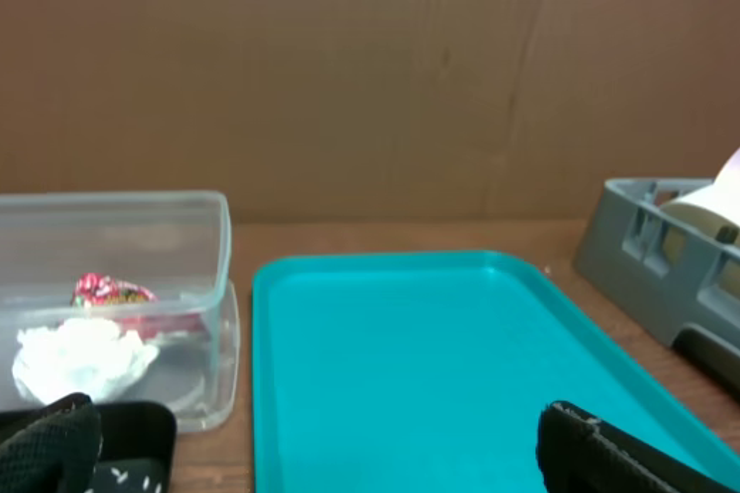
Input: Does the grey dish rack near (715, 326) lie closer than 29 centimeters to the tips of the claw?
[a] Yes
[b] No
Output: [b] No
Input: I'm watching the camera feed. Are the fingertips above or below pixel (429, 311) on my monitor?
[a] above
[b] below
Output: [b] below
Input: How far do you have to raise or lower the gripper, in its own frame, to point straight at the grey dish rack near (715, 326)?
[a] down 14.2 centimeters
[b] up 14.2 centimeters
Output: [a] down 14.2 centimeters
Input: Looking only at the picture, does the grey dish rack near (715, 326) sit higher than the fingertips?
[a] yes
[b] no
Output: [a] yes
